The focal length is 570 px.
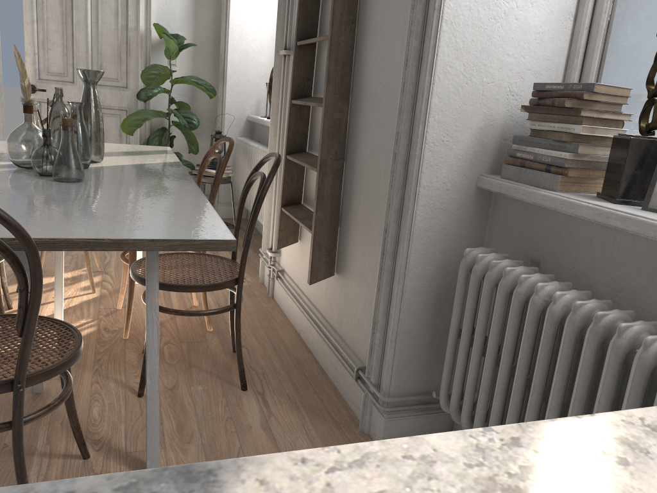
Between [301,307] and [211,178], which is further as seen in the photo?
[211,178]

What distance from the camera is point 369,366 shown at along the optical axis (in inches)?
77.7

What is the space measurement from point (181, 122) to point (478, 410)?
3.77 meters

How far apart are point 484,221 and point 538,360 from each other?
60 cm

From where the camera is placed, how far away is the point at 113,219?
1.49 m

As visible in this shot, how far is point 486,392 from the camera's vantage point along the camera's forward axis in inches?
61.7

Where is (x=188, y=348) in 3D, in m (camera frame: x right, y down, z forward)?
(-0.63, 0.44, 2.56)

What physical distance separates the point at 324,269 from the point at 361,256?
27cm

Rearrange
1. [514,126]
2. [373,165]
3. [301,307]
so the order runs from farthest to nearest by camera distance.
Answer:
[301,307]
[373,165]
[514,126]

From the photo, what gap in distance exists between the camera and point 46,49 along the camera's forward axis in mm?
5072

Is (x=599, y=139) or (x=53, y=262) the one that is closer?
(x=599, y=139)

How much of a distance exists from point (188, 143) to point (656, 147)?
14.1 feet

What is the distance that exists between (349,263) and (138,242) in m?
1.07

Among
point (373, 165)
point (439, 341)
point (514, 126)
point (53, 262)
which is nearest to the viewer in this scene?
point (514, 126)

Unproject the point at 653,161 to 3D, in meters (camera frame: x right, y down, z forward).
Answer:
(0.77, -0.21, 1.35)

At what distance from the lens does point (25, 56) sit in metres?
5.09

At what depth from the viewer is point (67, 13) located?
499 cm

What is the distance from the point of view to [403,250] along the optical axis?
70.6 inches

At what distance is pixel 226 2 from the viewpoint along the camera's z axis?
486cm

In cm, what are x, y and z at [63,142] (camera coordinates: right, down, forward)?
(-89, -37, 192)

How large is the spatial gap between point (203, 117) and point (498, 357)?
14.4 ft

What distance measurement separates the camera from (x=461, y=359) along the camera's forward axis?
5.49ft

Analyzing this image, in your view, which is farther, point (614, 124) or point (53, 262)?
point (53, 262)
